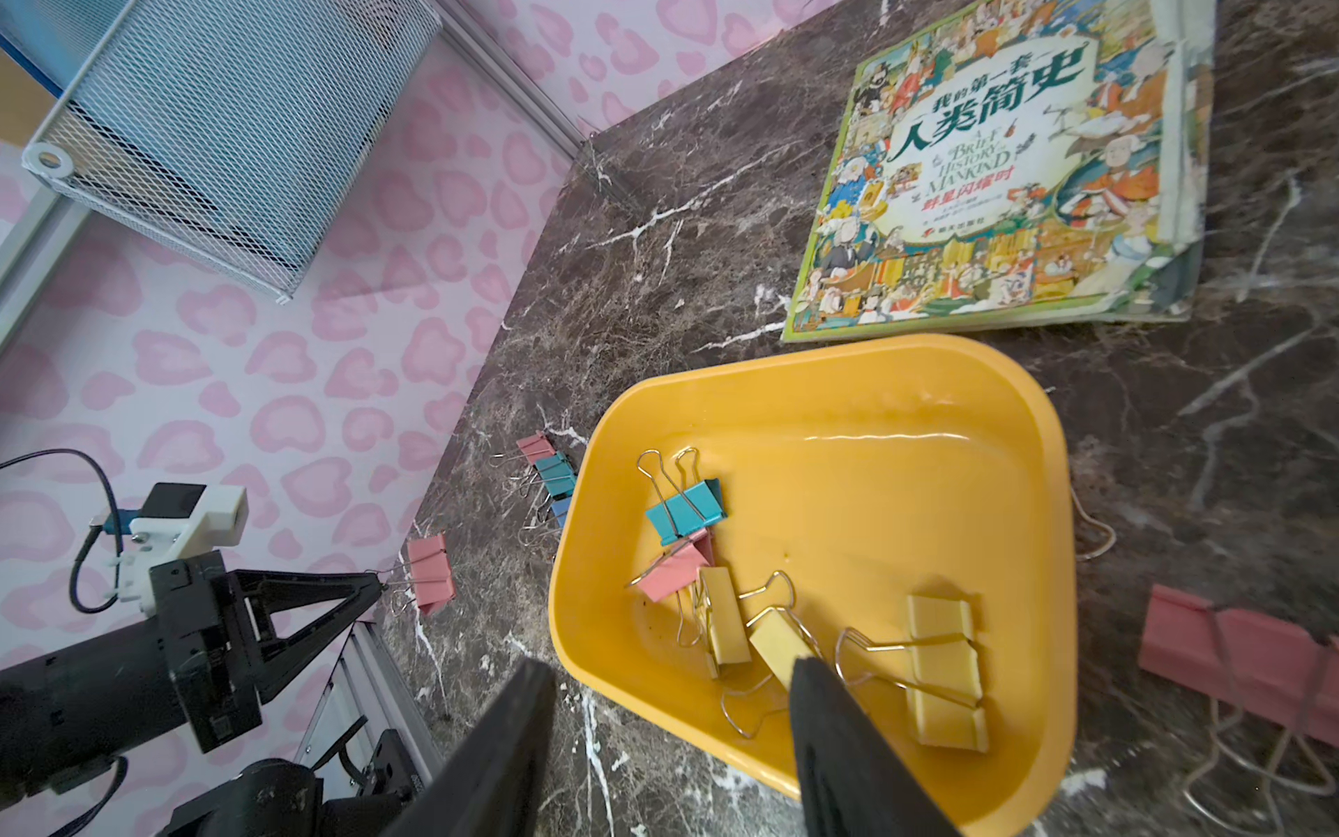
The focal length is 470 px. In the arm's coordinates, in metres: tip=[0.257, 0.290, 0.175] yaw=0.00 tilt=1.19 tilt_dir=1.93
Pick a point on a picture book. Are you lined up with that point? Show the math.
Picture book: at (1011, 204)
Spot straight below the gripper: (907, 723)
Gap right in the picture ≈ 0.111 m
Gap up in the picture ≈ 0.212 m
Picture right, in the arm's axes = (cos(yaw), sin(yaw)) = (cos(0.00), sin(0.00)) = (1.000, 0.000)
Picture up, in the arm's axes = (-sin(yaw), cos(yaw)) = (0.000, 1.000)
Move = gap right × picture right + gap up × picture up = 0.111 × (1.000, 0.000) + 0.212 × (0.000, 1.000) = (0.111, 0.212) m
New position = tip + move = (0.257, 0.290) + (0.111, 0.212) = (0.368, 0.502) m
Distance to move = √(0.111² + 0.212²) = 0.239 m
Lined up (within 0.02 m)? 0.239 ≥ 0.02, so no
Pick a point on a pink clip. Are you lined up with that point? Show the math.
Pink clip: at (1183, 640)
Spot straight below the gripper: (907, 723)
Gap right in the picture ≈ 0.090 m
Gap up in the picture ≈ 0.019 m
Picture right, in the arm's axes = (cos(yaw), sin(yaw)) = (cos(0.00), sin(0.00)) = (1.000, 0.000)
Picture up, in the arm's axes = (-sin(yaw), cos(yaw)) = (0.000, 1.000)
Move = gap right × picture right + gap up × picture up = 0.090 × (1.000, 0.000) + 0.019 × (0.000, 1.000) = (0.090, 0.019) m
New position = tip + move = (0.257, 0.290) + (0.090, 0.019) = (0.347, 0.309) m
Distance to move = √(0.090² + 0.019²) = 0.092 m
Lined up (within 0.02 m)? 0.092 ≥ 0.02, so no
